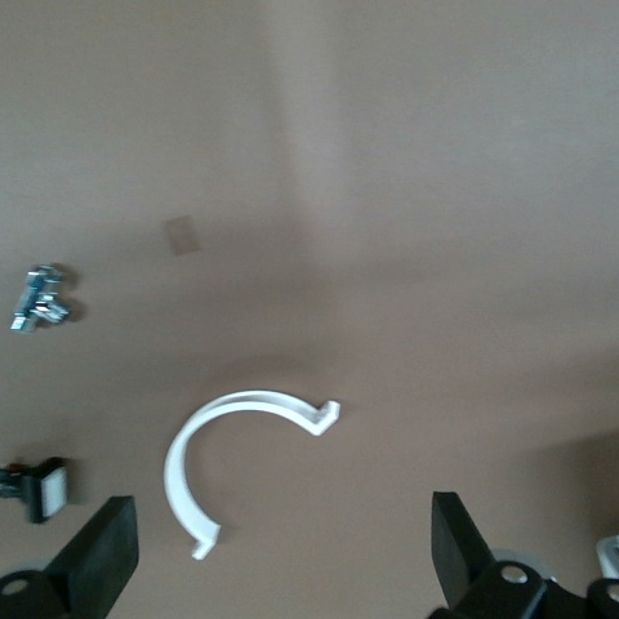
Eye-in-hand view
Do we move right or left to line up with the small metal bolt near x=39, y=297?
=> Left
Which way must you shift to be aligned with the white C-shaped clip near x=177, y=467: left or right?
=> Left
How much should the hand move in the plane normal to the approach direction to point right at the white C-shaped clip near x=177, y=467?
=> Left by 12 centimetres, then down by 10 centimetres
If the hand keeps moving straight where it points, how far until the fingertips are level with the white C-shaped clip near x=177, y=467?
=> About 28 centimetres
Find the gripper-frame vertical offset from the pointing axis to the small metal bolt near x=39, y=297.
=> Up by 6 centimetres
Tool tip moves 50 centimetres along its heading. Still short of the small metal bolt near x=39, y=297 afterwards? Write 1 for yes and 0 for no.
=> 0
